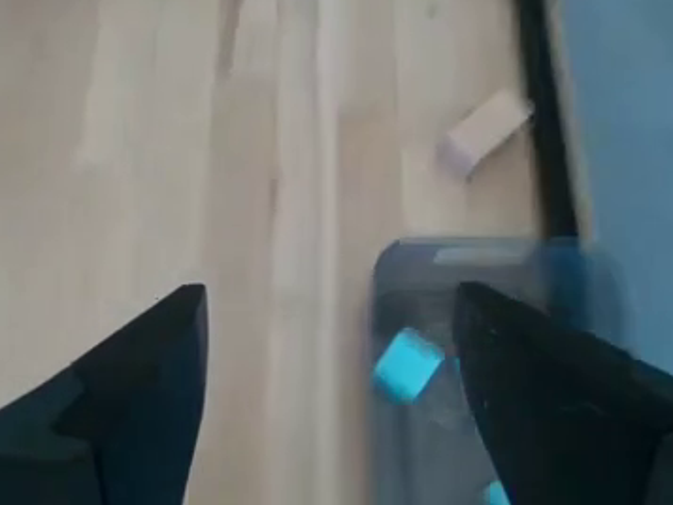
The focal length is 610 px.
Operator: For alignment with the dark grey bin at 426,439, how should the TCP move sideways and vertically in the tool frame? (Unit: centimetres) Return JSON. Positive means left and down.
Robot: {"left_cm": -8.4, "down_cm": 21.0}
Operator: If the hand keeps moving straight where it points, how far until the fingertips are level with the dark grey bin at 426,439? (Unit: centimetres) Return JSON.
Robot: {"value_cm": 21.5}
